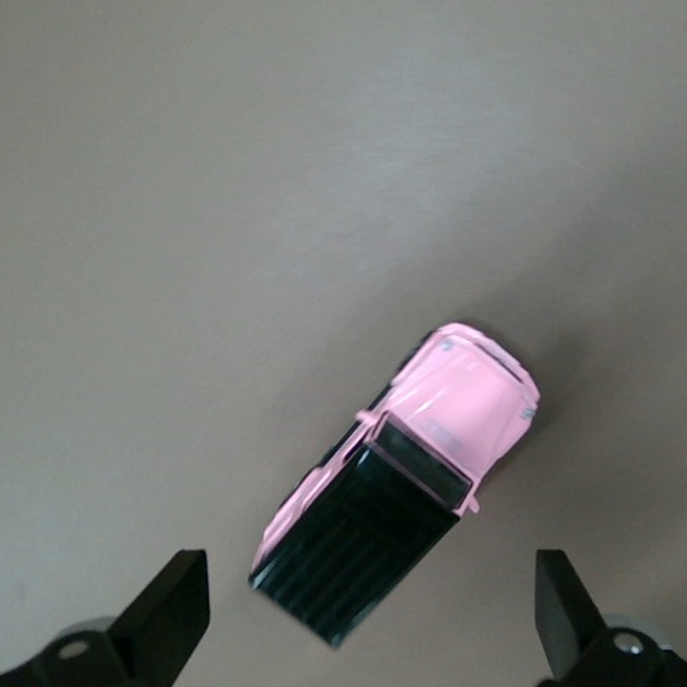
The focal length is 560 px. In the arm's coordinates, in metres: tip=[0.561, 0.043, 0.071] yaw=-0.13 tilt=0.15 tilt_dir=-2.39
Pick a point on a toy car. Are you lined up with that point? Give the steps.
Toy car: pixel (401, 478)
Going straight down, the gripper lands at: (382, 524)
Error right in the picture ≈ 0.007 m
Error up in the picture ≈ 0.016 m
Picture right, in the arm's axes = (cos(yaw), sin(yaw)) = (cos(-0.13), sin(-0.13)) = (0.992, -0.130)
Picture up, in the arm's axes = (-sin(yaw), cos(yaw)) = (0.130, 0.992)
Move = error right * picture right + error up * picture up = 0.007 * (0.992, -0.130) + 0.016 * (0.130, 0.992) = (0.009, 0.015) m
Goal = tip + move = (0.561, 0.043) + (0.009, 0.015) = (0.570, 0.058) m
Length of the move = sqrt(0.009^2 + 0.015^2) = 0.017 m
Lined up (within 0.02 m)? 0.017 < 0.02, so yes
